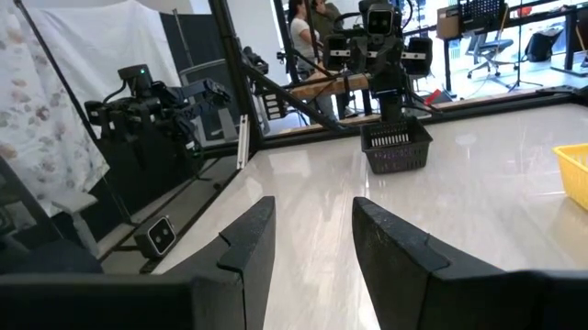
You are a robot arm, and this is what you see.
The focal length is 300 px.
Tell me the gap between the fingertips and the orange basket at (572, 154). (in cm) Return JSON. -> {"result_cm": 40.5}
